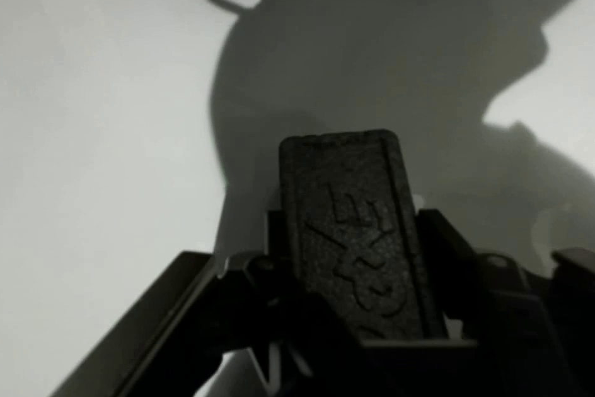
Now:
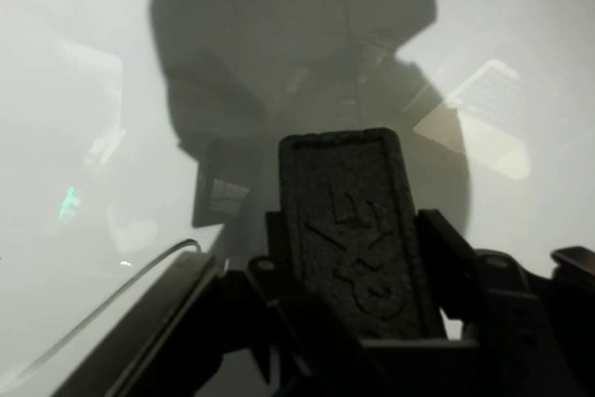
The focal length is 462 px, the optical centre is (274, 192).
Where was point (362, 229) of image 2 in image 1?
moved
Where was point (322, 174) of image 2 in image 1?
moved
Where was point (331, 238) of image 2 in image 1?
moved
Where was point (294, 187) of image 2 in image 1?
moved
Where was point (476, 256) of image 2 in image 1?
on the gripper
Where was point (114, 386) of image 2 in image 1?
on the gripper
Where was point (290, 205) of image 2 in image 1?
on the gripper
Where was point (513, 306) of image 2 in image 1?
on the gripper
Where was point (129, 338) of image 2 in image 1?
on the gripper
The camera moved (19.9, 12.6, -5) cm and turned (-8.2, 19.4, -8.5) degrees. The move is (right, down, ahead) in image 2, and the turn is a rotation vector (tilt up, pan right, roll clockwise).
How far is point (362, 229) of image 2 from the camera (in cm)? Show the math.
Same point in image 1: it moved, so can't triangulate
Depth by eye: about 15.4 cm
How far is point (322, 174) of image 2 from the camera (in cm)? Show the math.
Same point in image 1: it moved, so can't triangulate
Depth by eye: about 16.7 cm
